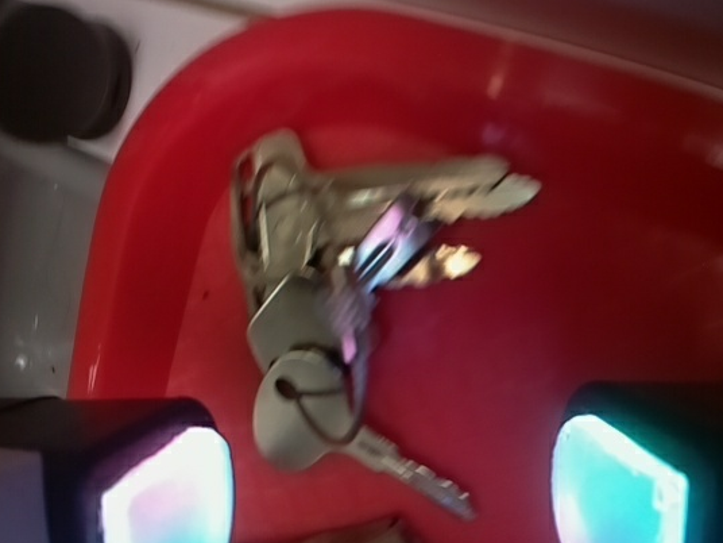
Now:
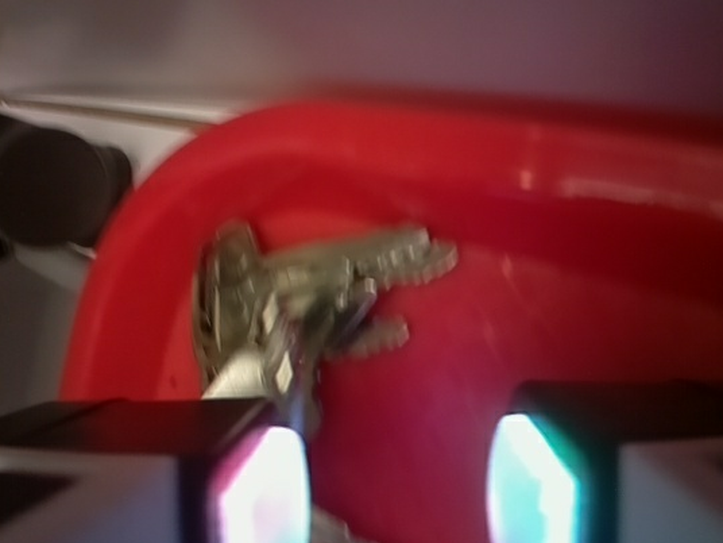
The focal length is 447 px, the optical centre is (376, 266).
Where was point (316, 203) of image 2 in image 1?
[380, 119]
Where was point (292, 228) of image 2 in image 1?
[347, 145]
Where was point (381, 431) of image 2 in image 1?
[437, 359]
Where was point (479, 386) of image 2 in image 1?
[544, 325]
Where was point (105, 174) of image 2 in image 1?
[105, 61]
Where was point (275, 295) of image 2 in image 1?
[334, 219]
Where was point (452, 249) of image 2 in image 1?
[536, 188]
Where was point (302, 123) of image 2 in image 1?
[385, 28]
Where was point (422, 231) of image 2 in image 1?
[504, 165]
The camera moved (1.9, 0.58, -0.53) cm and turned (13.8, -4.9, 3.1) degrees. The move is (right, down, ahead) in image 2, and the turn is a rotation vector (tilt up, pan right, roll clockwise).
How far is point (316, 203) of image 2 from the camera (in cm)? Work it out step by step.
Same point in image 1: (380, 119)
Lens distortion: small
Without the rotation = (380, 119) rotated by (-13.8, 4.9, -3.1) degrees = (413, 230)
Shift in x = 413 - 316 = 97 px
Pixels from centre = 413 - 376 = 37 px
Depth = (focal length * move right - pixels from centre * move ahead) / shift = (447 * 1.9 - 37 * (-0.53)) / 97 = (849.3 - (-19.61)) / 97 = 868.91 / 97 = 9.0 cm
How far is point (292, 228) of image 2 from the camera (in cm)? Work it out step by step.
Same point in image 1: (347, 145)
Lens distortion: small
Without the rotation = (347, 145) rotated by (-13.8, 4.9, -3.1) degrees = (382, 256)
Shift in x = 382 - 292 = 90 px
Pixels from centre = 382 - 376 = 6 px
Depth = (focal length * move right - pixels from centre * move ahead) / shift = (447 * 1.9 - 6 * (-0.53)) / 90 = (849.3 - (-3.18)) / 90 = 852.48 / 90 = 9.5 cm
